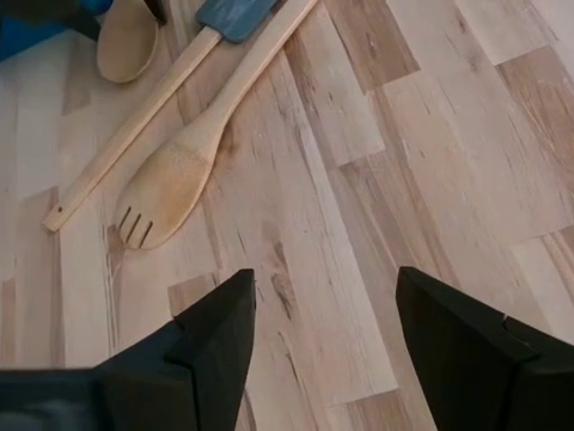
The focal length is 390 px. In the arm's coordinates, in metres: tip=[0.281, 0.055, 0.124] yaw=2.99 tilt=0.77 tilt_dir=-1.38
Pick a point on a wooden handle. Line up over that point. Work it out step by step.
Wooden handle: pixel (205, 42)
Where the gripper would land: (384, 321)
Gap right in the image ≈ -0.132 m
Gap up in the image ≈ 0.232 m
Image right, in the arm's axes = (cos(yaw), sin(yaw)) = (cos(2.99), sin(2.99)) = (-0.989, 0.151)
Image up, in the arm's axes = (-sin(yaw), cos(yaw)) = (-0.151, -0.989)
Move = gap right · image right + gap up · image up = -0.132 · (-0.989, 0.151) + 0.232 · (-0.151, -0.989) = (0.096, -0.249) m
New position = tip + move = (0.281, 0.055) + (0.096, -0.249) = (0.377, -0.194) m
Length of the move = √(0.096² + (-0.249)²) = 0.267 m
Lined up to begin with (within 0.02 m)? 0.267 ≥ 0.02, so no
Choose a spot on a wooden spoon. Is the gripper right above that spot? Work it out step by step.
Wooden spoon: pixel (127, 41)
Where the gripper would land: (384, 321)
Gap right in the image ≈ -0.215 m
Gap up in the image ≈ 0.255 m
Image right, in the arm's axes = (cos(yaw), sin(yaw)) = (cos(2.99), sin(2.99)) = (-0.989, 0.151)
Image up, in the arm's axes = (-sin(yaw), cos(yaw)) = (-0.151, -0.989)
Move = gap right · image right + gap up · image up = -0.215 · (-0.989, 0.151) + 0.255 · (-0.151, -0.989) = (0.174, -0.285) m
New position = tip + move = (0.281, 0.055) + (0.174, -0.285) = (0.455, -0.230) m
Length of the move = √(0.174² + (-0.285)²) = 0.334 m
Lined up (within 0.02 m)? 0.334 ≥ 0.02, so no
